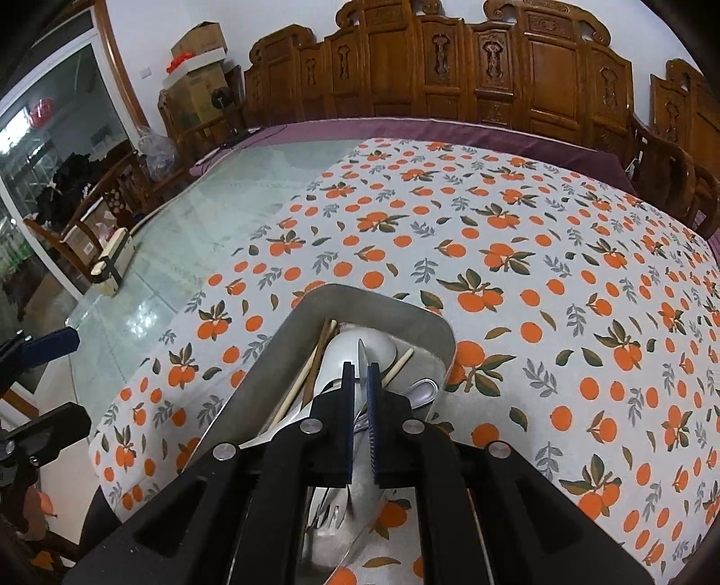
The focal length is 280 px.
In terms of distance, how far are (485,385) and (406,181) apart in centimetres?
33.3

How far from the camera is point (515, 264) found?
26.1 centimetres

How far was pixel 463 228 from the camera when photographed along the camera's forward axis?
31.1cm

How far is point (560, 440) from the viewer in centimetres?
15.0

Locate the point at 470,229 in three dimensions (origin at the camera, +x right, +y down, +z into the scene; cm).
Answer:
(13.5, -9.0, 30.7)

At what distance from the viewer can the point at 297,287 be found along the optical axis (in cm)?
30.2

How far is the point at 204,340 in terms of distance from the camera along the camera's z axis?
0.28m

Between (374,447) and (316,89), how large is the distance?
5.261 feet

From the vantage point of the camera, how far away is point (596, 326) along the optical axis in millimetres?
195

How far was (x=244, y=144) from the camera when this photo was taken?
1220 mm

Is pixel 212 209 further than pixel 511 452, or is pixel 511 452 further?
pixel 212 209

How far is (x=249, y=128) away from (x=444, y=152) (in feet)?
5.37

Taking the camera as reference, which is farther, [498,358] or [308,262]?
[308,262]

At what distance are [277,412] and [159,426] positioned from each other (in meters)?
0.15

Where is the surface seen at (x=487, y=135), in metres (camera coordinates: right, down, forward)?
(0.442, -0.578, 0.751)

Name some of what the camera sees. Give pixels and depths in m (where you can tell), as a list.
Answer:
- thin metal utensil (361, 356)
- tray (432, 324): 0.190 m

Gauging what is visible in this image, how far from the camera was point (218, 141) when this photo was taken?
137.6 cm
